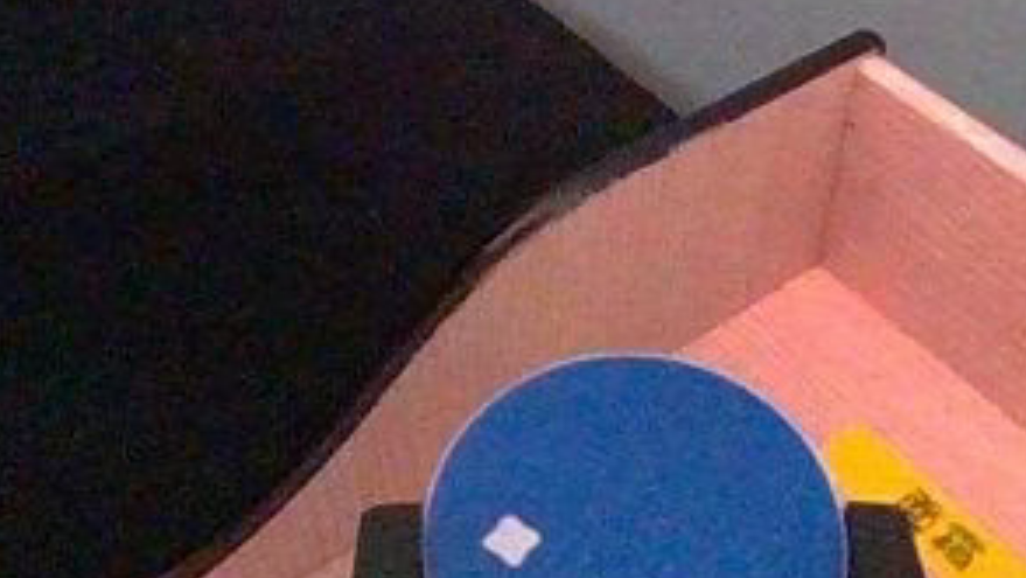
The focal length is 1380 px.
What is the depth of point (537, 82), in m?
0.475
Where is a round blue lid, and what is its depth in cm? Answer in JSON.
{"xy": [628, 523], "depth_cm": 15.2}
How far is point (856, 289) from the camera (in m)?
0.284
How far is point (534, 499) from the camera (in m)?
0.154
